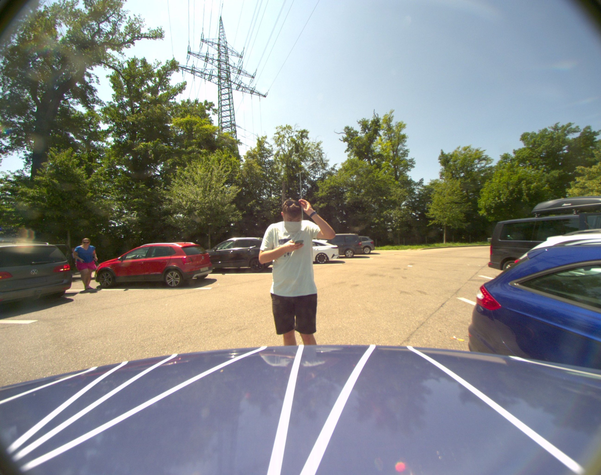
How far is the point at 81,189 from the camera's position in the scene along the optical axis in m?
12.4

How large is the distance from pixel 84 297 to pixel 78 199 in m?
8.63

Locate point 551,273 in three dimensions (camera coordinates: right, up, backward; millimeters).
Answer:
(1781, -238, -1503)

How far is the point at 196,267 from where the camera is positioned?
7228mm

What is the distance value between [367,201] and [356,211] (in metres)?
2.60

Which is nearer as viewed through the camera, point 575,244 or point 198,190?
point 575,244

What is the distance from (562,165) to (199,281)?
73.8m

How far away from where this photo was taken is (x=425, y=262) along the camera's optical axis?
12.1 m

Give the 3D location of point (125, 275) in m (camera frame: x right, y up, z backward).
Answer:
(-5.82, -1.17, -6.98)

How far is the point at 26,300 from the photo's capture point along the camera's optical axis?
4967 mm

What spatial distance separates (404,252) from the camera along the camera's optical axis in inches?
739

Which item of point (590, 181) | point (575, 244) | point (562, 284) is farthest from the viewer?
point (590, 181)

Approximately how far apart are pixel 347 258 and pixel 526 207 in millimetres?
23681

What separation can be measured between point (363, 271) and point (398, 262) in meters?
4.21

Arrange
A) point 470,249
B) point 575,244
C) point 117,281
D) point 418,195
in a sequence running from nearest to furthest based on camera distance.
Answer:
point 575,244 < point 117,281 < point 470,249 < point 418,195

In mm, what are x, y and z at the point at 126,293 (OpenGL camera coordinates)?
(-5756, -1767, -6919)

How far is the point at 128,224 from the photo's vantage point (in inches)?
782

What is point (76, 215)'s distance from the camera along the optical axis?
1191 centimetres

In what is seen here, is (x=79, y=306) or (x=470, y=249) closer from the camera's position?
(x=79, y=306)

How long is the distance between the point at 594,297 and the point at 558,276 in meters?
0.28

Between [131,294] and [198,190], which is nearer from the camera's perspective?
[131,294]

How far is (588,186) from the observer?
13.5 m

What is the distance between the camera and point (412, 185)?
39.9m
